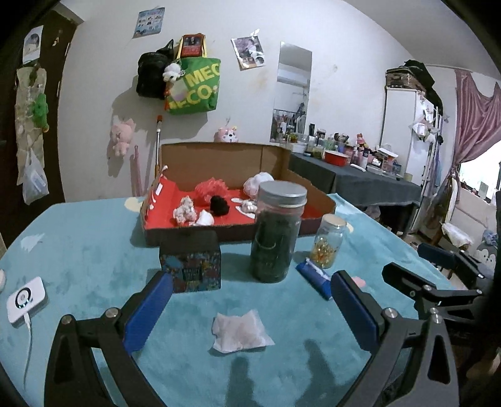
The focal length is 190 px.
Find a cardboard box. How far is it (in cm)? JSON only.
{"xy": [238, 166], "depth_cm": 52.6}
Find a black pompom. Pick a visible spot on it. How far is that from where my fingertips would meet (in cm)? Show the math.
Where the fingertips would meet: at (250, 267), depth ≈ 13.1 cm
Black pompom: at (219, 205), depth ≈ 38.9 cm
Ahead = object depth − fingertip depth = 38.9 − 13.1 = 25.8 cm
Right of the fingertips ≈ -6.4 cm
Down from the fingertips ≈ -5.9 cm
Total distance = √(ahead² + right² + down²) = √(25.8² + (-6.4)² + (-5.9)²) = 27.2 cm
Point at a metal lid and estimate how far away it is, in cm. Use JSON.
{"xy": [282, 193], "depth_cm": 19.7}
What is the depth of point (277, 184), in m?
0.226
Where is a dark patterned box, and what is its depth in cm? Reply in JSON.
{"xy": [191, 266], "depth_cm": 19.8}
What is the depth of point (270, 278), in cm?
24.5
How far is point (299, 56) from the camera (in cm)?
108.3
